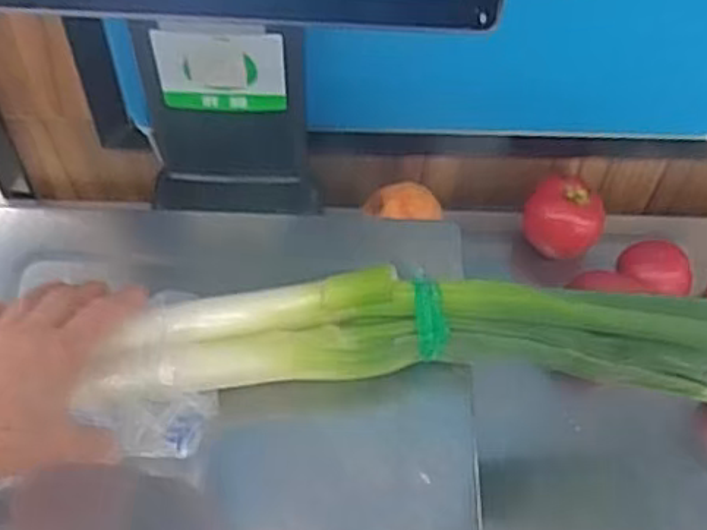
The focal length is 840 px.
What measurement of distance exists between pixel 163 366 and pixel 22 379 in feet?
0.31

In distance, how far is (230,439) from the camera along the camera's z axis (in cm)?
53.7

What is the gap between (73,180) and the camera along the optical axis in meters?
0.80

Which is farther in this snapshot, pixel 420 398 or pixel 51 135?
pixel 51 135

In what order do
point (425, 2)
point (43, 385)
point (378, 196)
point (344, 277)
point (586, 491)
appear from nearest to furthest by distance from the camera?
point (43, 385) < point (425, 2) < point (344, 277) < point (586, 491) < point (378, 196)

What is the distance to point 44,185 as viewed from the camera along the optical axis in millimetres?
796

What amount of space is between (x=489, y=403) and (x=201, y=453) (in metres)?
0.25

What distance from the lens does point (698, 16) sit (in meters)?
0.69

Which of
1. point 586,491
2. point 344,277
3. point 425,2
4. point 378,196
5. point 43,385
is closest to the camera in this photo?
point 43,385

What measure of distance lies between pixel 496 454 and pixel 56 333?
359 millimetres

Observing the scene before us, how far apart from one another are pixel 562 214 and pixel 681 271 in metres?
0.12

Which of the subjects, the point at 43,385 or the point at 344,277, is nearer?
the point at 43,385

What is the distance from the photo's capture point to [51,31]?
654 mm

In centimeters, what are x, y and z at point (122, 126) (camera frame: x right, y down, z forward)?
(-19.9, -11.9, 73.5)

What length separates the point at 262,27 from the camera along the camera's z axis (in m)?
0.56

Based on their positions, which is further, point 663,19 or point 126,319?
point 663,19

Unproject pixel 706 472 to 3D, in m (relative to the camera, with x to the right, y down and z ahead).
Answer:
(0.287, 0.168, 0.674)

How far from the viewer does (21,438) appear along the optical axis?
40.9 cm

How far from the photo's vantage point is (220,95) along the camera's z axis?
2.032 ft

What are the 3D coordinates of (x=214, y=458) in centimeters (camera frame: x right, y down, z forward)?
(-8.8, 12.3, 53.4)

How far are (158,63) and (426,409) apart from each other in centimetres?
29.8

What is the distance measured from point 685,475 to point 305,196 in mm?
391

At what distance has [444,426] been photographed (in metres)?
0.53
